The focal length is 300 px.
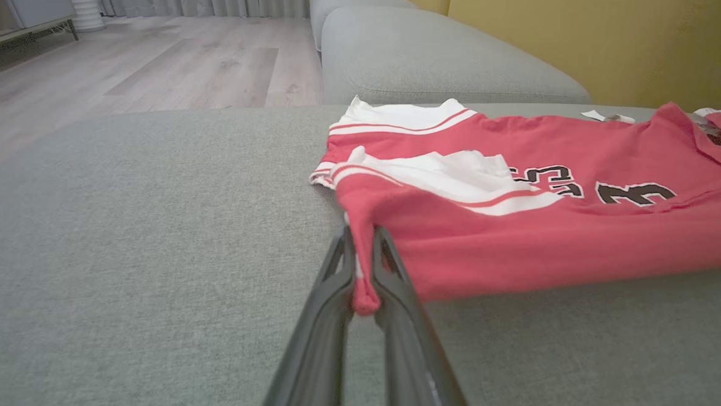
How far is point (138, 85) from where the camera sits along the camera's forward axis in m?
1.42

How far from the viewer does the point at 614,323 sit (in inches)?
6.08

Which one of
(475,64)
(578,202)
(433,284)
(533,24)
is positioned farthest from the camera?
(533,24)

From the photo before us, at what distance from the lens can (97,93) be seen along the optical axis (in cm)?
132.0

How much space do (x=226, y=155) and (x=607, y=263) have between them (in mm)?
274

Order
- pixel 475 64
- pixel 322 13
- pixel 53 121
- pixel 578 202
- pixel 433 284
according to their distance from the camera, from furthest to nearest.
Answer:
pixel 322 13 > pixel 53 121 > pixel 475 64 > pixel 578 202 > pixel 433 284

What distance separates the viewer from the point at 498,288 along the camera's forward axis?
0.410ft

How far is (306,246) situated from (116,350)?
0.10 m

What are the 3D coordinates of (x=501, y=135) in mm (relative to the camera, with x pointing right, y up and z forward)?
(141, 68, 301)

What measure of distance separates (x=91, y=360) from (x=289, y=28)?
306.2cm

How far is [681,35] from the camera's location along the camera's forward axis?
543 millimetres

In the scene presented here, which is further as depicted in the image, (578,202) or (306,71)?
(306,71)

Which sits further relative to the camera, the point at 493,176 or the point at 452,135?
the point at 452,135

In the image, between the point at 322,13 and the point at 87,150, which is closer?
the point at 87,150

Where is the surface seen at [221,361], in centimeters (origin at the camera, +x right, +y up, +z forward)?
(-6.3, -7.2, 13.2)

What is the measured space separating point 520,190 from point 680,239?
84 millimetres

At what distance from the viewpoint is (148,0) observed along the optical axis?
282.7 centimetres

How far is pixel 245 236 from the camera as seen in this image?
0.19 metres

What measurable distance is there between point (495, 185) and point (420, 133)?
0.11 metres

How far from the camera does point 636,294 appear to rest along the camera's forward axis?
168 millimetres

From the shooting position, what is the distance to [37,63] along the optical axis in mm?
1634

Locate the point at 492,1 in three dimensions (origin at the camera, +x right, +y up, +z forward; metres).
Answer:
(0.482, 0.738, 1.093)

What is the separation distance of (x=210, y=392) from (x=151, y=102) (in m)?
1.51
